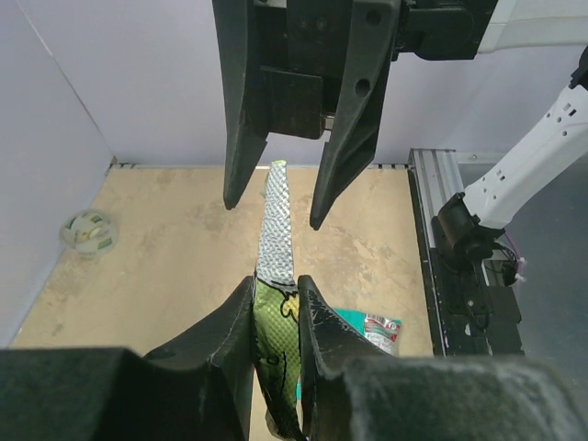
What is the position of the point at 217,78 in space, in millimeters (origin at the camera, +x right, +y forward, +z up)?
(-164, 717, 292)

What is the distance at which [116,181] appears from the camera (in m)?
0.839

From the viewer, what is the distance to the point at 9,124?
624 millimetres

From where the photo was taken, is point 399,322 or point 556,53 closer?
point 399,322

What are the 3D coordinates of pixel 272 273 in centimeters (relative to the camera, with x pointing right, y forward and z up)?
(-0.9, 12.9, -1.8)

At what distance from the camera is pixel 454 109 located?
2.373 ft

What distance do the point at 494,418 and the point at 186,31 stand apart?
2.471 feet

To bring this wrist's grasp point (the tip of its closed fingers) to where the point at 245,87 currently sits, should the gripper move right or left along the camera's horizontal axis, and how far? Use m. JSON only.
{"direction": "left", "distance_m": 0.022}

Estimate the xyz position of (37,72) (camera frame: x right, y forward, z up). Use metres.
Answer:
(-0.501, 0.677, 0.290)

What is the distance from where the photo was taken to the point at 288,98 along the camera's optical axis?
0.762 ft

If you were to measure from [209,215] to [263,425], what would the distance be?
705mm

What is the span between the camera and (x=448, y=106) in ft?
2.358

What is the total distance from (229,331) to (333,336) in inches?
1.03

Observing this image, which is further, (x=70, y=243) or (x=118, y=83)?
(x=118, y=83)

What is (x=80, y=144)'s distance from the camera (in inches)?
31.07

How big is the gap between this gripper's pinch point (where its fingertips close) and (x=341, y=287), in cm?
49.6

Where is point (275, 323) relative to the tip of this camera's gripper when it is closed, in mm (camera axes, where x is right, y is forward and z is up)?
(2, -54, -2)

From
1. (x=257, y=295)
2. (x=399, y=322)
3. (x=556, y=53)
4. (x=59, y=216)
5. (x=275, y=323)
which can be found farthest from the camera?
(x=59, y=216)

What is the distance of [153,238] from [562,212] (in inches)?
31.90

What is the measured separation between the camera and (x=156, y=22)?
25.22 inches

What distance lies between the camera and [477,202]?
0.514 metres

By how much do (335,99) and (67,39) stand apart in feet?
2.328

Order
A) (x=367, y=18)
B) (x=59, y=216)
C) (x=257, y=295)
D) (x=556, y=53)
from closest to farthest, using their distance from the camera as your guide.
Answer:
(x=257, y=295), (x=367, y=18), (x=556, y=53), (x=59, y=216)

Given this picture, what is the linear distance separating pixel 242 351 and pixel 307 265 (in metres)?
0.589

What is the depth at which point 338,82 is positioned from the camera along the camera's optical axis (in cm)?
21.5

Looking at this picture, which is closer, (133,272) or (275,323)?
(275,323)

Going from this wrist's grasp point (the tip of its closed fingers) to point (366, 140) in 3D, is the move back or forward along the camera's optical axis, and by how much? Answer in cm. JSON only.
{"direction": "forward", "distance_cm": 8.7}
